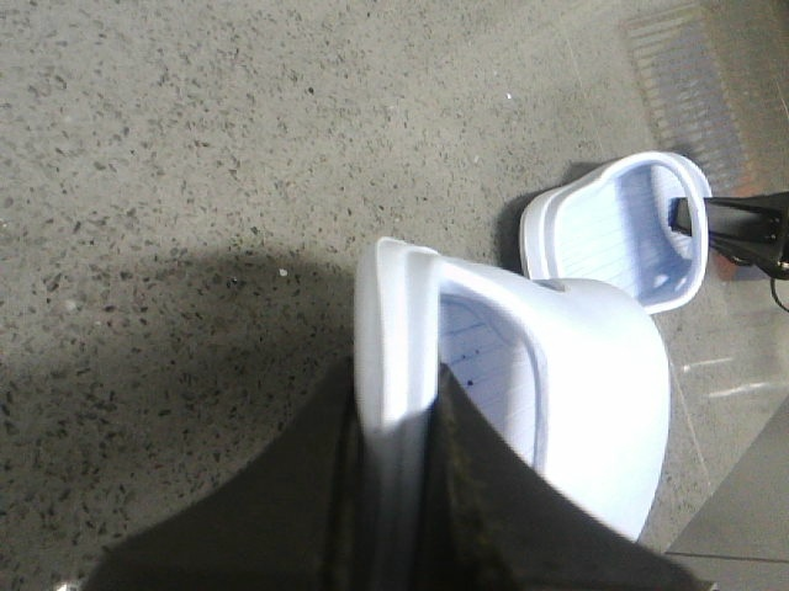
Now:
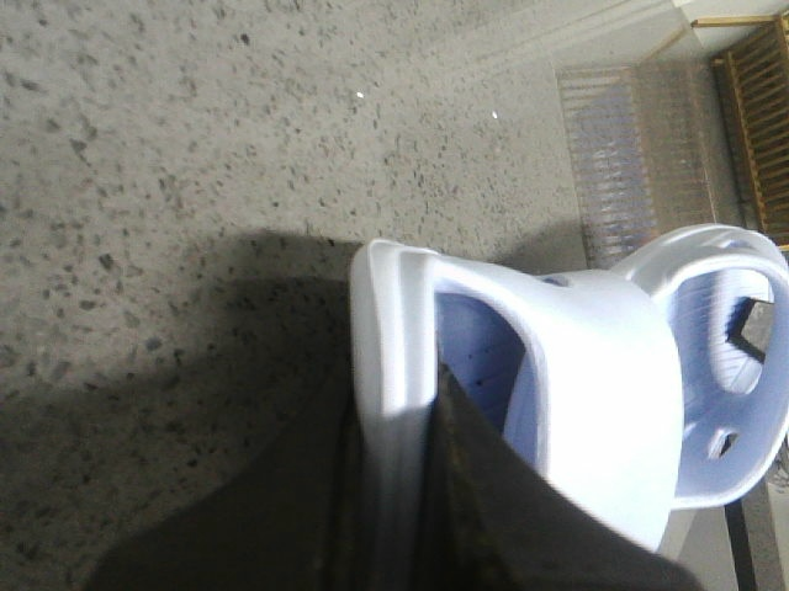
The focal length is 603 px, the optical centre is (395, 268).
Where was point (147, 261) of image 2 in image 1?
[271, 230]
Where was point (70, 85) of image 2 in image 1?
[220, 142]
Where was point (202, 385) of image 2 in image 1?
[311, 296]
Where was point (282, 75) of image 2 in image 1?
[336, 107]
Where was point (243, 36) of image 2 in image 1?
[310, 89]
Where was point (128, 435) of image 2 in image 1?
[275, 321]
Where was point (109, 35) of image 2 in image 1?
[234, 109]
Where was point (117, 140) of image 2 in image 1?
[247, 167]
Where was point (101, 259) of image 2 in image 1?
[248, 231]
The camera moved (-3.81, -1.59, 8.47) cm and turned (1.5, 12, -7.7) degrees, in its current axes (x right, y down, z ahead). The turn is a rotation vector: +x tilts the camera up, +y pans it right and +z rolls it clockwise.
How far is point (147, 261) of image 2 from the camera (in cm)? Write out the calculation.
In image 1: (271, 230)
Lens distortion: small
With the camera's turn undone = (271, 230) rotated by (-1.5, -12, 7.7) degrees = (138, 218)
Disparity in y = 218 − 261 = -43 px
Pixels from centre = 218 − 268 = -50 px
Depth = (focal length × move down − pixels from centre × move ahead) ÷ disparity = (603 × (-1.59) − (-50) × 8.47) ÷ (-43) = (-958.77 − (-423.5)) ÷ (-43) = -535.27 ÷ (-43) = 12.4 cm
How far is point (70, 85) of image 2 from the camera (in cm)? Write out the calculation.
In image 1: (220, 142)
Lens distortion: small
With the camera's turn undone = (220, 142) rotated by (-1.5, -12, 7.7) degrees = (94, 115)
Disparity in y = 115 − 85 = 30 px
Pixels from centre = 115 − 268 = -153 px
Depth = (focal length × move down − pixels from centre × move ahead) ÷ disparity = (603 × (-1.59) − (-153) × 8.47) ÷ 30 = (-958.77 − (-1295.91)) ÷ 30 = 337.14 ÷ 30 = 11.2 cm
